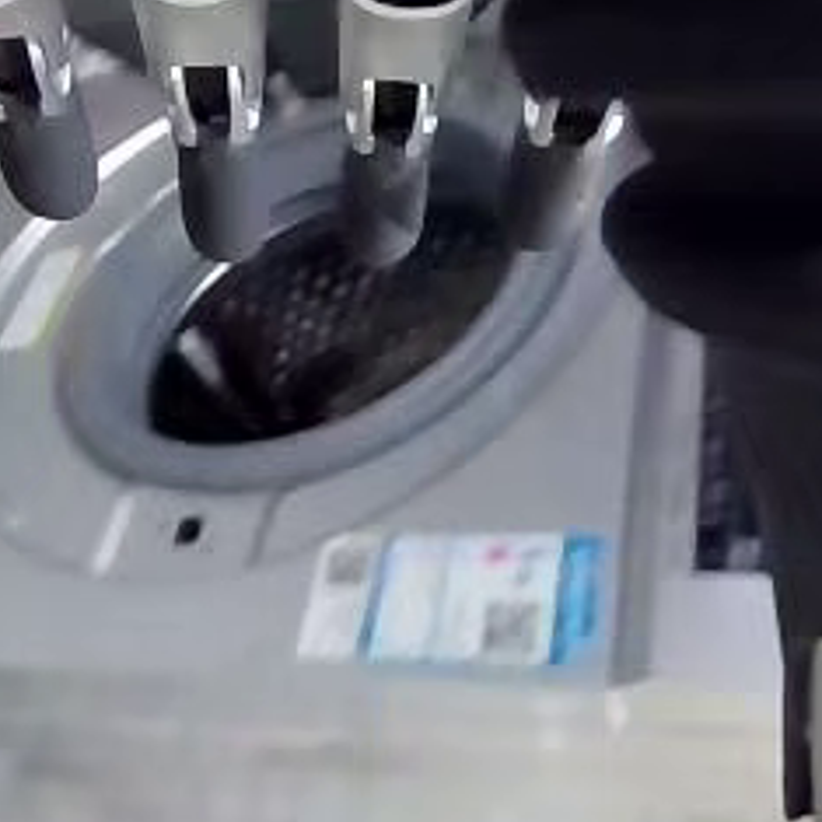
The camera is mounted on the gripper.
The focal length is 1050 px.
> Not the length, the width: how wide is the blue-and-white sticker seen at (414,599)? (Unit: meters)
about 0.056 meters
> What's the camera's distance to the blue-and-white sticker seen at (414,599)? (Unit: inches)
about 18.1 inches
